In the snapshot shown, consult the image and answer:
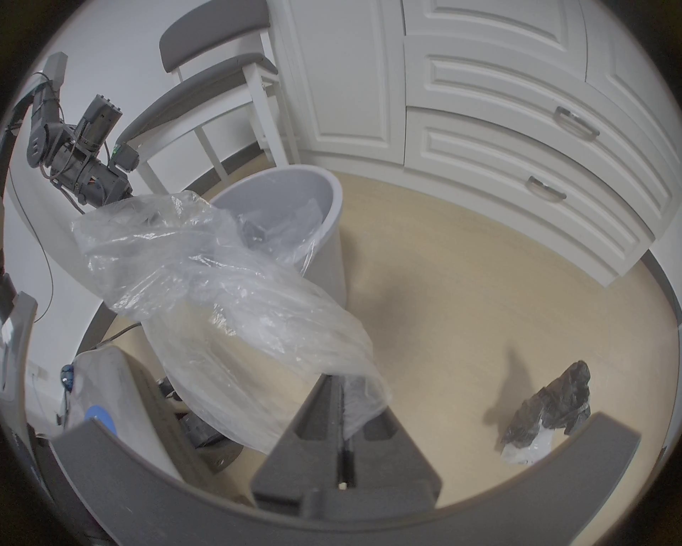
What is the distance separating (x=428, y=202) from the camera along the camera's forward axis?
1.694ft

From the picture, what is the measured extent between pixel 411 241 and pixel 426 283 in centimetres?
12.5

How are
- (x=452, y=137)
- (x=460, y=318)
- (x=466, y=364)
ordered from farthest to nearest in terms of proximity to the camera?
(x=452, y=137)
(x=460, y=318)
(x=466, y=364)

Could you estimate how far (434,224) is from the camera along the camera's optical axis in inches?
18.22

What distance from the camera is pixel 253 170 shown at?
87.0 centimetres

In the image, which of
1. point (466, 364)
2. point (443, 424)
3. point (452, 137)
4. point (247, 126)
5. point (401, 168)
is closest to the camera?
point (443, 424)

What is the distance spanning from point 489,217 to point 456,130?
10.63 inches

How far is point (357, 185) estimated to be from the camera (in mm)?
621

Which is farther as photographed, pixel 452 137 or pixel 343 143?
pixel 343 143

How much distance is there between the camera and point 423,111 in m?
0.343

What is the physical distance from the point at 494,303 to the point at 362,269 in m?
0.302

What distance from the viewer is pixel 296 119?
1.886ft

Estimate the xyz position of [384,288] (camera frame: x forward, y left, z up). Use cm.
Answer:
(38.0, -9.1, -3.1)

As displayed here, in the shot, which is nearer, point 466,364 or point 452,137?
point 466,364

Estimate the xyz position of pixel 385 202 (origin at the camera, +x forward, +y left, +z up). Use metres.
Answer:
(0.543, -0.140, 0.223)

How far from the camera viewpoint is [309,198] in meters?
0.268

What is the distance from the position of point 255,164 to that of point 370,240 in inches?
36.20

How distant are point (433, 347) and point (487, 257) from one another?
275 millimetres

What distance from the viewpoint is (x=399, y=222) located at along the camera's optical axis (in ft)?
1.588

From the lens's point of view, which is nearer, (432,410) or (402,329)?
(432,410)

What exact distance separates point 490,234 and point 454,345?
0.341 m

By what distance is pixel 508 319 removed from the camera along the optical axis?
0.293 metres

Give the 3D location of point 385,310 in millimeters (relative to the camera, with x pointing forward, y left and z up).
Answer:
(353, -88, -71)
